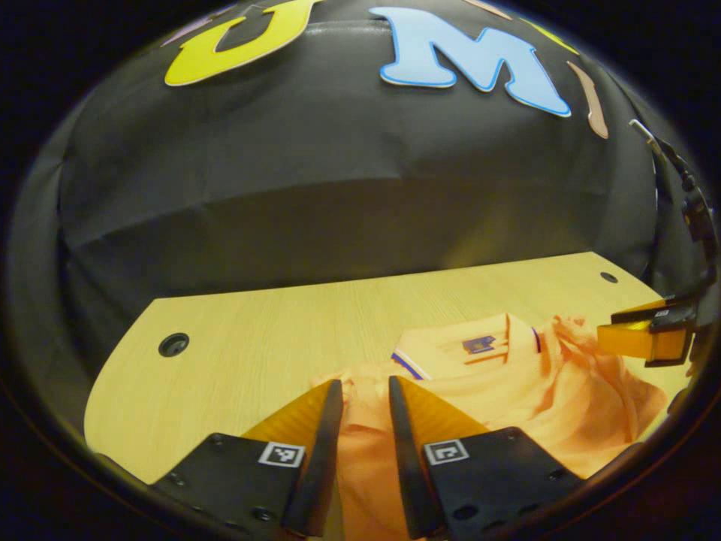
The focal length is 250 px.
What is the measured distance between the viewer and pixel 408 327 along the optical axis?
11.37 inches

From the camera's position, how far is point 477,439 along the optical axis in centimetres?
5.9

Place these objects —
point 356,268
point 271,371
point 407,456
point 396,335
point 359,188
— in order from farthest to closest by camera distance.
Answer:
1. point 356,268
2. point 359,188
3. point 396,335
4. point 271,371
5. point 407,456

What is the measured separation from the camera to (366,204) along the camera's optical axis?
349 mm

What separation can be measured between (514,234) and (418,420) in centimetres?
44.4

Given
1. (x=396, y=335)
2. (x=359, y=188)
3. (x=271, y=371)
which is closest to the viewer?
(x=271, y=371)

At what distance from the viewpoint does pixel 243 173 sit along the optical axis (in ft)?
1.025

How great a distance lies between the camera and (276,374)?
0.223 m

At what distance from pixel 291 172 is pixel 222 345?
29.0 cm

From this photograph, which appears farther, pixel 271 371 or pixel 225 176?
pixel 225 176

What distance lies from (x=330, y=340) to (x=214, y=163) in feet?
1.166

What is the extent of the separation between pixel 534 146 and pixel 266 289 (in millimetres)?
592

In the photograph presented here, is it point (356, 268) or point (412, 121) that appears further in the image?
point (356, 268)

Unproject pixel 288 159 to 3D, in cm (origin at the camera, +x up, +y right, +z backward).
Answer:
(18.7, -10.6, -31.1)

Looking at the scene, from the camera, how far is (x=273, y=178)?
1.052ft

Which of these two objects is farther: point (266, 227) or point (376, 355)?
point (266, 227)

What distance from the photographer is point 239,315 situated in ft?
1.049

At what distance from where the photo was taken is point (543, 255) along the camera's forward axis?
0.434m

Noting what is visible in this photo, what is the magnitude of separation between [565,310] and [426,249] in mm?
270

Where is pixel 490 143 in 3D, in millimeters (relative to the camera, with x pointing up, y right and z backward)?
(246, 217, -311)

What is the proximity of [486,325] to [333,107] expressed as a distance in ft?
1.337

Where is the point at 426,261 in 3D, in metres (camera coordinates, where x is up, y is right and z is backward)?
(0.017, 0.115, -0.406)

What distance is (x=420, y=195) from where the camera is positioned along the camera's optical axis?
0.348 metres
